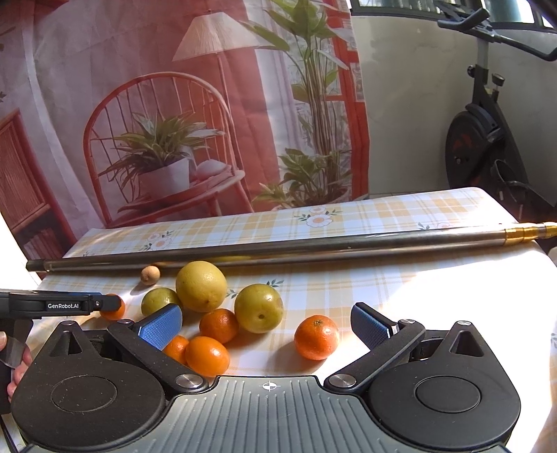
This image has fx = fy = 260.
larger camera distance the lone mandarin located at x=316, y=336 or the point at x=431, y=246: The point at x=431, y=246.
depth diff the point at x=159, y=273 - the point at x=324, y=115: -408 mm.
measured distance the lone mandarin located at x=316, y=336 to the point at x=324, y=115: 747 mm.
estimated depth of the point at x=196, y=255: 329 mm.
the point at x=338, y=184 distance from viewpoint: 889 mm.
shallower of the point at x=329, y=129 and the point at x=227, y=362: The point at x=227, y=362.
